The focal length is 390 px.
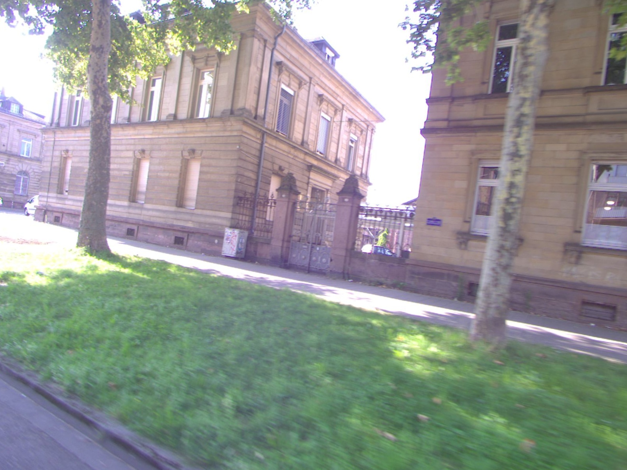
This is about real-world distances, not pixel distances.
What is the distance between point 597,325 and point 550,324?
1705 mm

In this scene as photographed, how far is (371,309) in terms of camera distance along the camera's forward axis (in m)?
7.51

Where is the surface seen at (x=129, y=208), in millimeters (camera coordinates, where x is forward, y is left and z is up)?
(18838, 8945, 1243)

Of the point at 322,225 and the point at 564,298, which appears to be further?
the point at 322,225

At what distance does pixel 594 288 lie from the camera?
9.26 metres

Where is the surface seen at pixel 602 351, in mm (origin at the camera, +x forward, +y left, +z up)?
(6129, -4616, -1799)

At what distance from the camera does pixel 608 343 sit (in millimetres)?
6818

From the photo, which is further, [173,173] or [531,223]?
[173,173]

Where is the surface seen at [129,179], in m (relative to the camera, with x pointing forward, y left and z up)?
(19.02, 8.98, 2.62)

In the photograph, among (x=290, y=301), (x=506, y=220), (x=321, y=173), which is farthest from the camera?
(x=321, y=173)

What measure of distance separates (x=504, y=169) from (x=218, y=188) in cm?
1233

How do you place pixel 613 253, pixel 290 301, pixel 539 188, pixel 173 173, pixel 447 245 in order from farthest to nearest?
pixel 173 173 > pixel 447 245 > pixel 539 188 > pixel 613 253 > pixel 290 301

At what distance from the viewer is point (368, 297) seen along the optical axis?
9014 mm

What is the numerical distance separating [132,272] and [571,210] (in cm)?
1039

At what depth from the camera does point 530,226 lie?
10.1 meters

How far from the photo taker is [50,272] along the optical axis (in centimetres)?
736

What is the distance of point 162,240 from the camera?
17374 mm

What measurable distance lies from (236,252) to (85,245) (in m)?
5.30

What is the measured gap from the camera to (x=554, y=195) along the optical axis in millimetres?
9878

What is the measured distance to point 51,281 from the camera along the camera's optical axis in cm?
665

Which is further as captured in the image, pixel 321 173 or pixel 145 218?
pixel 321 173

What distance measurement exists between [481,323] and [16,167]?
180 ft

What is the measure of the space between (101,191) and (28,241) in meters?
3.54
